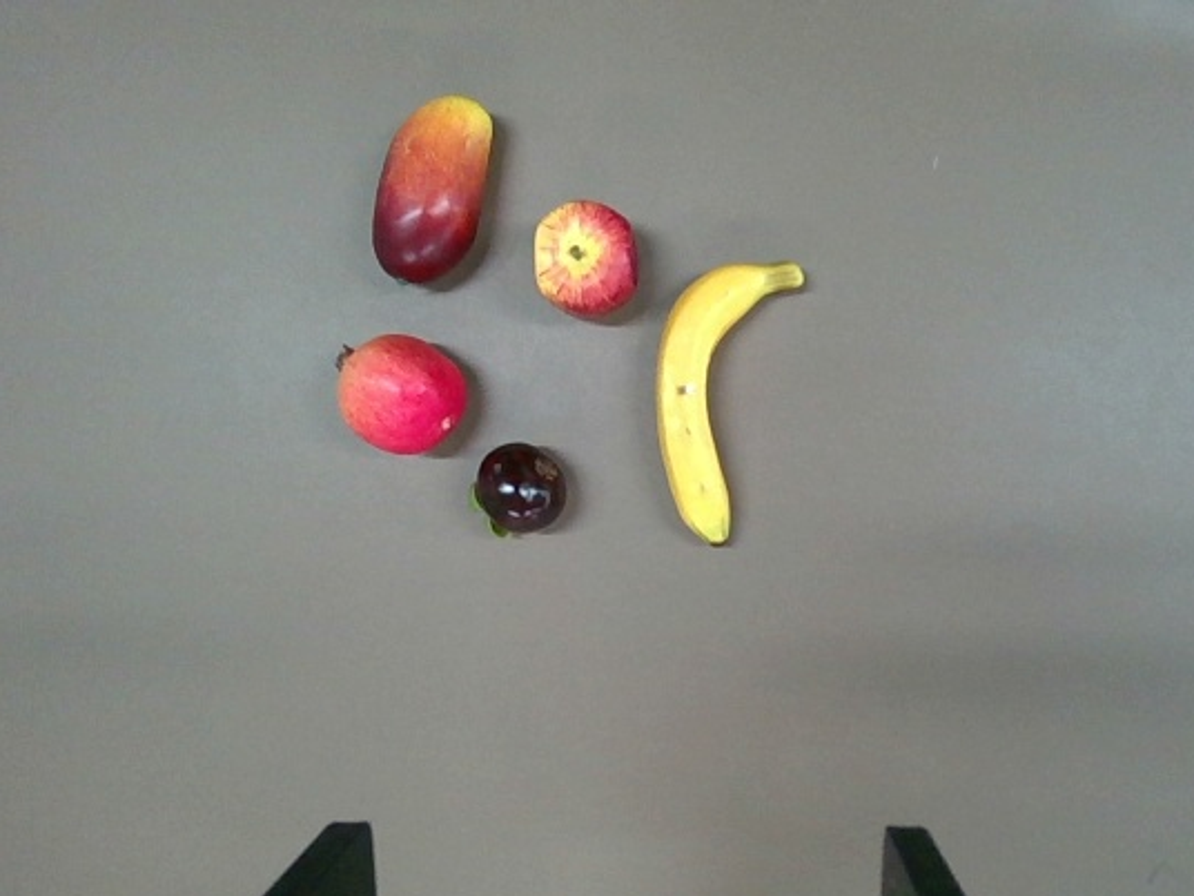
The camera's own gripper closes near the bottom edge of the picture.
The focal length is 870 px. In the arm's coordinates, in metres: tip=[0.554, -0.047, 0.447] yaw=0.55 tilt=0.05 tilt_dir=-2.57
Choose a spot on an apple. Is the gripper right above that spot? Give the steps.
Apple: pixel (589, 266)
Spot straight below the gripper: (698, 575)
Error right in the picture ~ -0.061 m
Error up in the picture ~ 0.201 m
Picture right, in the arm's axes = (cos(yaw), sin(yaw)) = (cos(0.55), sin(0.55)) = (0.853, 0.523)
Picture up, in the arm's axes = (-sin(yaw), cos(yaw)) = (-0.523, 0.853)
Move = error right * picture right + error up * picture up = -0.061 * (0.853, 0.523) + 0.201 * (-0.523, 0.853) = (-0.157, 0.140) m
New position = tip + move = (0.554, -0.047) + (-0.157, 0.140) = (0.397, 0.093) m
Length of the move = sqrt((-0.157)**2 + 0.140**2) = 0.210 m
Lined up (within 0.02 m)? 0.210 >= 0.02, so no
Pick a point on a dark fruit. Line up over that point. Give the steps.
Dark fruit: pixel (520, 489)
Spot straight below the gripper: (698, 575)
Error right in the picture ~ -0.113 m
Error up in the picture ~ 0.065 m
Picture right, in the arm's axes = (cos(yaw), sin(yaw)) = (cos(0.55), sin(0.55)) = (0.853, 0.523)
Picture up, in the arm's axes = (-sin(yaw), cos(yaw)) = (-0.523, 0.853)
Move = error right * picture right + error up * picture up = -0.113 * (0.853, 0.523) + 0.065 * (-0.523, 0.853) = (-0.130, -0.004) m
New position = tip + move = (0.554, -0.047) + (-0.130, -0.004) = (0.424, -0.051) m
Length of the move = sqrt((-0.130)**2 + (-0.004)**2) = 0.130 m
Already lined up (within 0.02 m)? 0.130 >= 0.02, so no
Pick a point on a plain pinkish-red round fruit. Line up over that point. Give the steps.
Plain pinkish-red round fruit: pixel (399, 388)
Spot straight below the gripper: (698, 575)
Error right in the picture ~ -0.183 m
Error up in the picture ~ 0.130 m
Picture right, in the arm's axes = (cos(yaw), sin(yaw)) = (cos(0.55), sin(0.55)) = (0.853, 0.523)
Picture up, in the arm's axes = (-sin(yaw), cos(yaw)) = (-0.523, 0.853)
Move = error right * picture right + error up * picture up = -0.183 * (0.853, 0.523) + 0.130 * (-0.523, 0.853) = (-0.224, 0.015) m
New position = tip + move = (0.554, -0.047) + (-0.224, 0.015) = (0.330, -0.032) m
Length of the move = sqrt((-0.224)**2 + 0.015**2) = 0.225 m
Already lined up (within 0.02 m)? 0.225 >= 0.02, so no
